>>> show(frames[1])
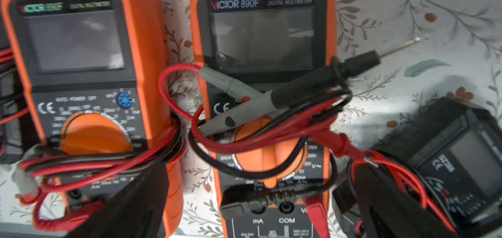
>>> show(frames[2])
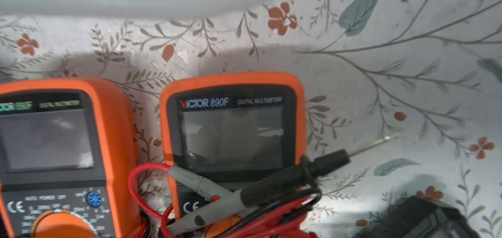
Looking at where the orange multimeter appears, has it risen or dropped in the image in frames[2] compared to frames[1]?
dropped
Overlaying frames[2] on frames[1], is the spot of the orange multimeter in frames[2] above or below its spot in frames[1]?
below
